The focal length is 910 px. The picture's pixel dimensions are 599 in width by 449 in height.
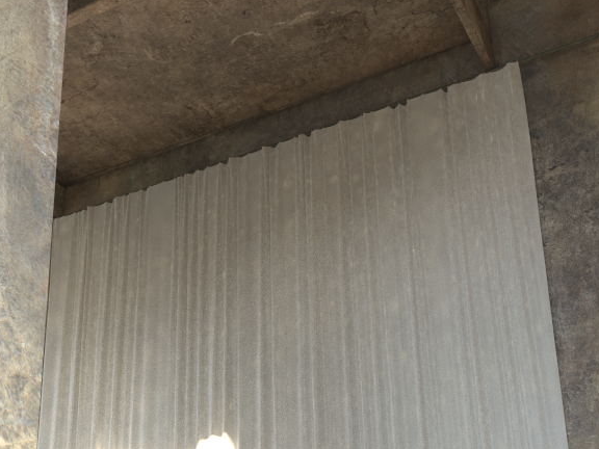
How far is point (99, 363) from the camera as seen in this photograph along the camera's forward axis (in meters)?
13.4

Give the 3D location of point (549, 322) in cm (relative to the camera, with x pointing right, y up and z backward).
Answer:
(284, -113, -1061)

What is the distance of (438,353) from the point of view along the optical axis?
36.2 ft

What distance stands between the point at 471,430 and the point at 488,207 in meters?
2.80

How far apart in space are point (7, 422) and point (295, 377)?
9053 millimetres

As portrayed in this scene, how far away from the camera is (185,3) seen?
12111 mm

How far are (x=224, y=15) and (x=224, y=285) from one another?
11.7 feet

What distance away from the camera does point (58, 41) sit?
3764 millimetres

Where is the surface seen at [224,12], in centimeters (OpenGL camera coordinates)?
(-98, 265, -1230)

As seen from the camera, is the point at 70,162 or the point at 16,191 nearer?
the point at 16,191

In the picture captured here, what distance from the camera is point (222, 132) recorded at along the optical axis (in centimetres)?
1449

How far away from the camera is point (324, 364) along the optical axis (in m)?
11.7

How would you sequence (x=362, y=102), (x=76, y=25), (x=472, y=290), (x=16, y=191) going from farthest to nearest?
1. (x=362, y=102)
2. (x=76, y=25)
3. (x=472, y=290)
4. (x=16, y=191)

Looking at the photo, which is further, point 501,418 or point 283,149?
point 283,149

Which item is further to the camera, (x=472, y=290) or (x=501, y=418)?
(x=472, y=290)

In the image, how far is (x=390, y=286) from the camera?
11.7 m

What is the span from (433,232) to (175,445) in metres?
4.42

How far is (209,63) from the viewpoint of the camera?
43.1ft

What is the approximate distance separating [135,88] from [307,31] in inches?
104

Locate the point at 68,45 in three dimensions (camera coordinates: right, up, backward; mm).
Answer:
(-3105, 2369, -12653)

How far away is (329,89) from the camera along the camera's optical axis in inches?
541

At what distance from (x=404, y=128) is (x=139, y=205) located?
433cm

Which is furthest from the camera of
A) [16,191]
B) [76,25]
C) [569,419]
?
[76,25]
